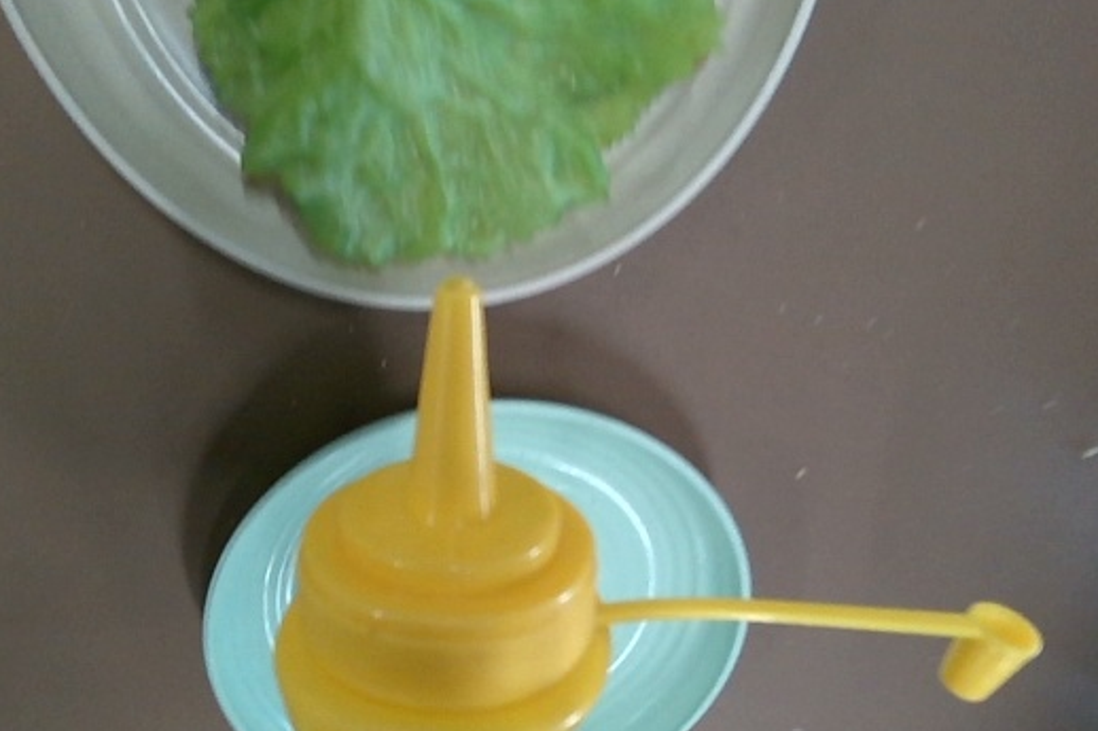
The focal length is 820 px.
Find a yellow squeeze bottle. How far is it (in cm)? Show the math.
Position in the image: (441, 657)
Edge pixels: (298, 562), (582, 720)
Size in pixels = sqrt((582 - 298)^2 + (720 - 562)^2) = 325 px
Real size: about 4.1 cm
Depth = focal length * real size / size in pixels = 820 * 4.1 / 325 = 10.3 cm
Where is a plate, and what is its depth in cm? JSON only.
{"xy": [666, 537], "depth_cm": 30.8}
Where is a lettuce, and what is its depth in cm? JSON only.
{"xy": [431, 107], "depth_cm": 19.6}
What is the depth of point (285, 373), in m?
0.266
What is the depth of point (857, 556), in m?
0.342
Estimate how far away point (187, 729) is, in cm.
33.8
